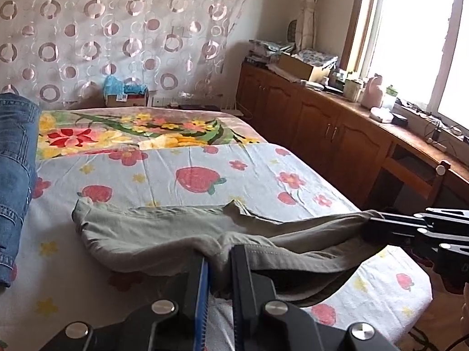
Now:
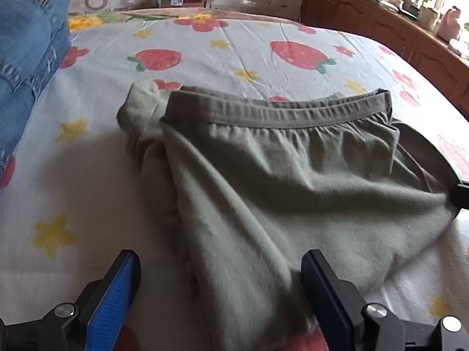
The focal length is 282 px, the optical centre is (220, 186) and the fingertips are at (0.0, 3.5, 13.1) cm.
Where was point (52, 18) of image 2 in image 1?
[29, 171]
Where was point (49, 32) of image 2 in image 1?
[28, 182]
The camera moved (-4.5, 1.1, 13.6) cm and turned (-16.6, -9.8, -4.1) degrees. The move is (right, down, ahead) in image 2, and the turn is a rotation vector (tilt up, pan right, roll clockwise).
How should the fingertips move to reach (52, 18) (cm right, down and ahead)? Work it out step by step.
In image 1: (29, 171)
Lens distortion: too large to triangulate
Estimated depth ≈ 15.4 cm
Right of the camera ≈ -12.4 cm
Down from the camera ≈ -12.6 cm
From the fingertips = (right, down, depth) − fingertips = (-12.4, -12.6, 15.4) − (0.0, 3.5, 13.1) = (-12.4, -16.1, 2.3) cm
Between the fingers? no
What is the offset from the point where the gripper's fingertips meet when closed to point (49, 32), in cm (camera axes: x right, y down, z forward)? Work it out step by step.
In image 1: (28, 182)
Lens distortion: too large to triangulate
Estimated depth ≈ 15.4 cm
Right of the camera ≈ -12.4 cm
Down from the camera ≈ -11.2 cm
From the fingertips = (right, down, depth) − fingertips = (-12.4, -11.2, 15.4) − (0.0, 3.5, 13.1) = (-12.4, -14.7, 2.3) cm
Between the fingers? no
